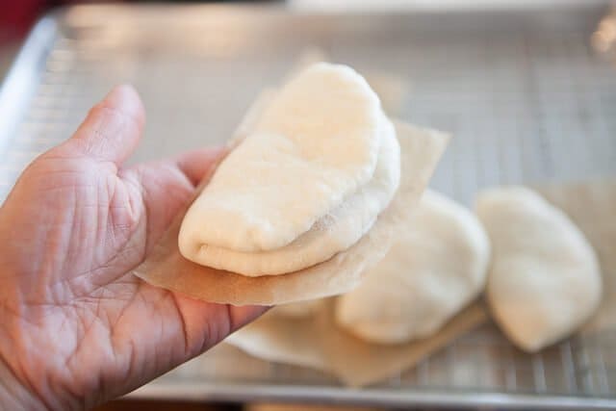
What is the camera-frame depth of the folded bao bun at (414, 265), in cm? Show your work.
Edge pixels: (469, 209), (363, 339)
Actual size across the line of sight: about 7.5 cm
Apparent size = sqrt((469 - 363)^2 + (339 - 209)^2) = 168 px
Focal length: about 1270 px
Depth = focal length * actual size / apparent size = 1270 * 7.5 / 168 = 56.7 cm
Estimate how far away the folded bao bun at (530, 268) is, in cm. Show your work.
Edge pixels: (529, 188), (529, 352)
Actual size across the line of sight: about 7.5 cm
Apparent size = 352 - 188 = 164 px
Depth = focal length * actual size / apparent size = 1270 * 7.5 / 164 = 58.1 cm
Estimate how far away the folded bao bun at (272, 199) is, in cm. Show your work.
Edge pixels: (355, 70), (192, 297)
Actual size across the line of sight: about 10.5 cm
Apparent size = sqrt((355 - 192)^2 + (297 - 70)^2) = 279 px
Depth = focal length * actual size / apparent size = 1270 * 10.5 / 279 = 47.8 cm
